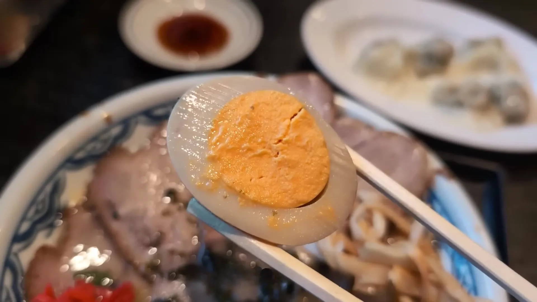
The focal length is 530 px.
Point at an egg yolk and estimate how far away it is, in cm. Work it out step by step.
Pixel: (269, 149)
Edges: (221, 109), (320, 192)
Size in the image = √((320 - 221)² + (192 - 109)²) = 129 px
Physical size ≈ 3.7 cm
Depth = focal length · physical size / size in the image = 530 · 3.7 / 129 = 15.2 cm
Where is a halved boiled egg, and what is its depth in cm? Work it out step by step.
Pixel: (262, 160)
Edges: (179, 100), (344, 218)
Size in the image = √((344 - 179)² + (218 - 100)²) = 203 px
Physical size ≈ 5.8 cm
Depth = focal length · physical size / size in the image = 530 · 5.8 / 203 = 15.1 cm
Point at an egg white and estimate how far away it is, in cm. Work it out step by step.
Pixel: (225, 198)
Edges: (174, 108), (340, 226)
Size in the image = √((340 - 174)² + (226 - 108)²) = 204 px
Physical size ≈ 5.7 cm
Depth = focal length · physical size / size in the image = 530 · 5.7 / 204 = 14.8 cm
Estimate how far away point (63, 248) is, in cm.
18.8
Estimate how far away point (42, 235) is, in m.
0.19
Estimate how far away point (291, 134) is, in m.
0.15
